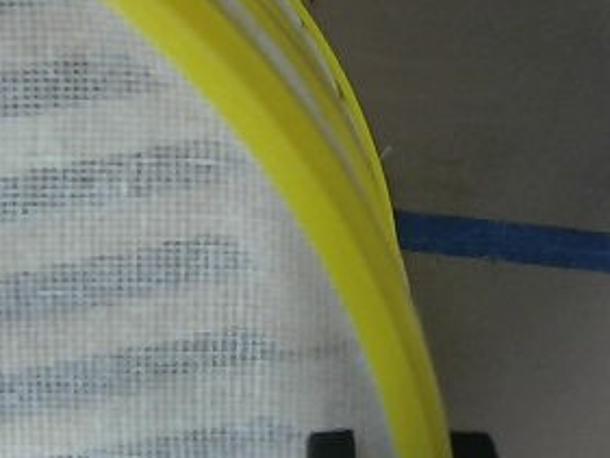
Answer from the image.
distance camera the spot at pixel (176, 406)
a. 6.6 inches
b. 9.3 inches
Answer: a
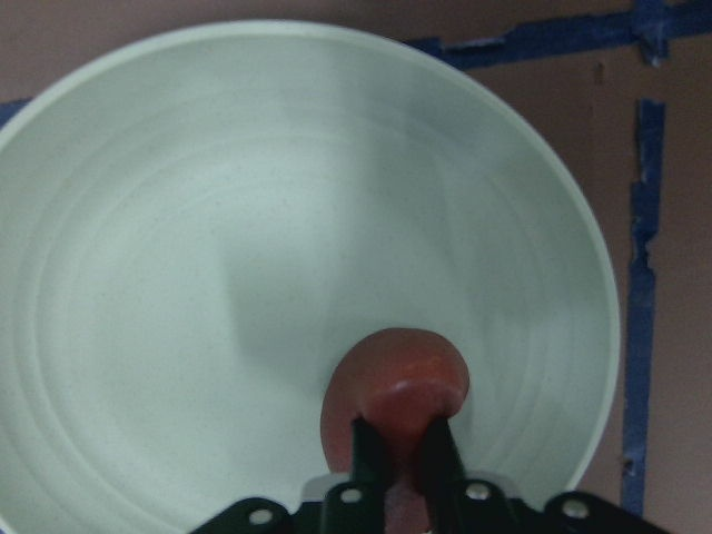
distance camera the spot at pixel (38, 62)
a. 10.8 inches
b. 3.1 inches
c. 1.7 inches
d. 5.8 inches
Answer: d
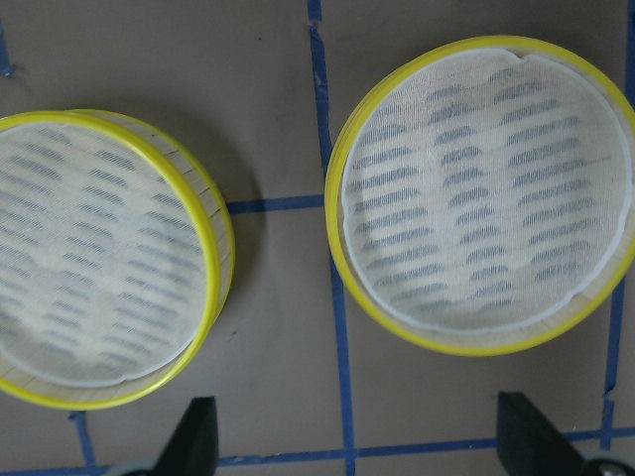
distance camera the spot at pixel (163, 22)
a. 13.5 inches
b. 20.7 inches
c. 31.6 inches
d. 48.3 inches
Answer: a
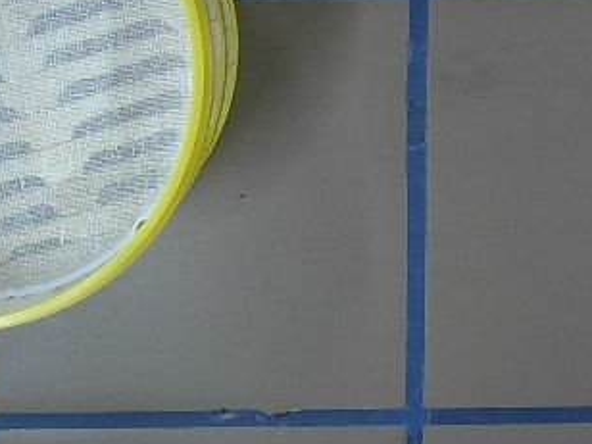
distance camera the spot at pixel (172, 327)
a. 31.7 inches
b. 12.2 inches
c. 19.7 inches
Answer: c
